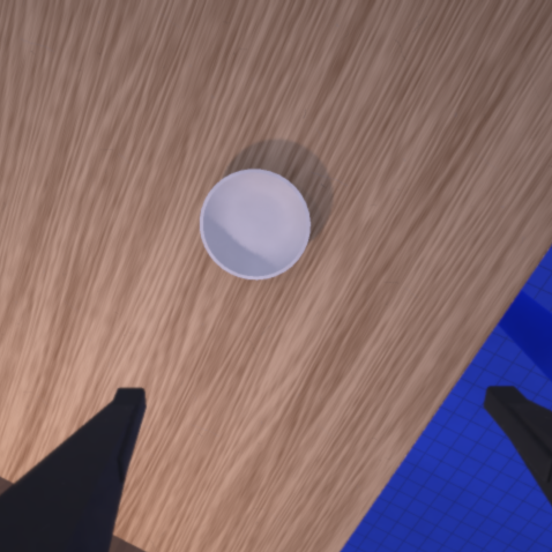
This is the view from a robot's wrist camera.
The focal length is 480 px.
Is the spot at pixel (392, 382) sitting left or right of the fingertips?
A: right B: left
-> A
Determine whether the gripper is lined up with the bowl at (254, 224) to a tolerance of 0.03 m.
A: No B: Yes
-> B
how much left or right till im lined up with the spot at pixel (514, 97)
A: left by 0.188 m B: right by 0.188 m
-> B
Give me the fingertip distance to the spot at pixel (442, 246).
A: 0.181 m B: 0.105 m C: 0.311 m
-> C
